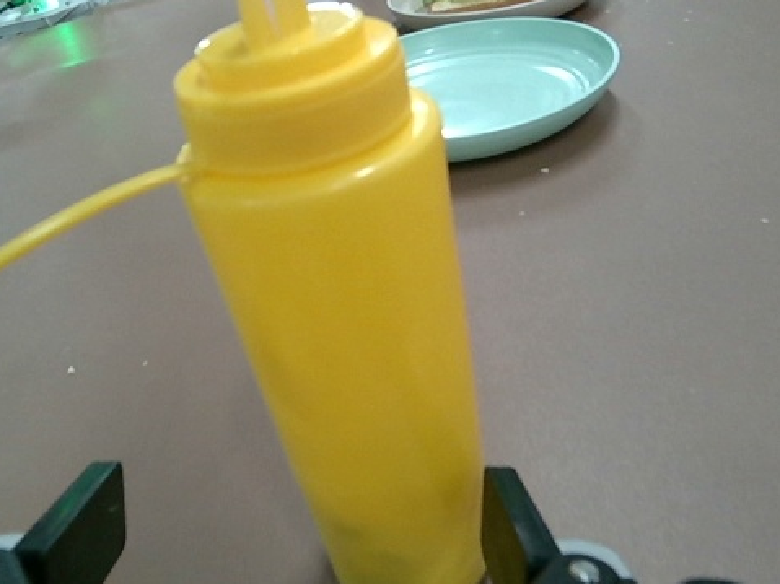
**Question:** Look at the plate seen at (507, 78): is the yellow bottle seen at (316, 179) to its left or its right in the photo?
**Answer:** left

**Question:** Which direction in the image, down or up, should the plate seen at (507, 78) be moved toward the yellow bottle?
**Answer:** down

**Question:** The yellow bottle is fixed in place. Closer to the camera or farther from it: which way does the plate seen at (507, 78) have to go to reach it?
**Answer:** closer

